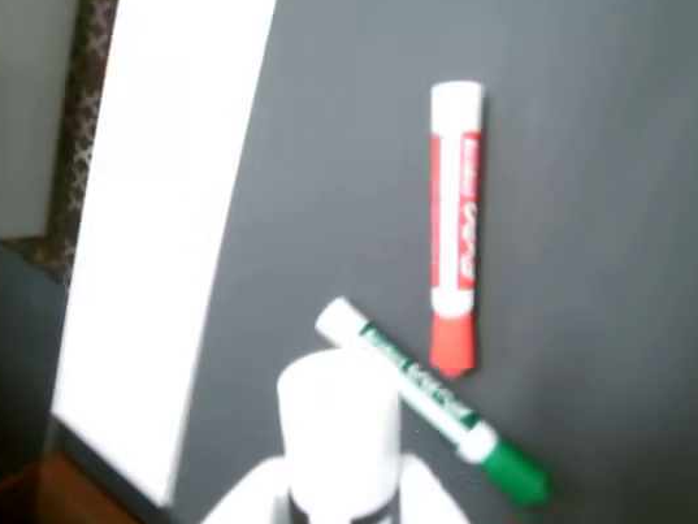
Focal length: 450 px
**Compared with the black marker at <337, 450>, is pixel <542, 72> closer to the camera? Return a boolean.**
False

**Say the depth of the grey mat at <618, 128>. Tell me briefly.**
The distance between the lens and the grey mat at <618, 128> is 17.2 cm.

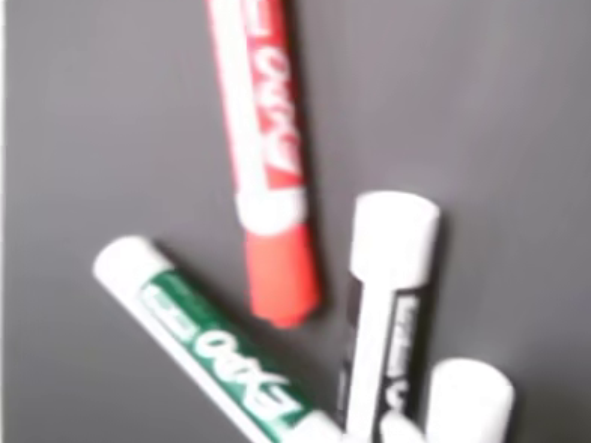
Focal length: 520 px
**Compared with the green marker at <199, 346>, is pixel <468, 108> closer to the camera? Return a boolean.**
True

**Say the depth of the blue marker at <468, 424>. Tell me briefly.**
The distance between the lens and the blue marker at <468, 424> is 13.4 cm.

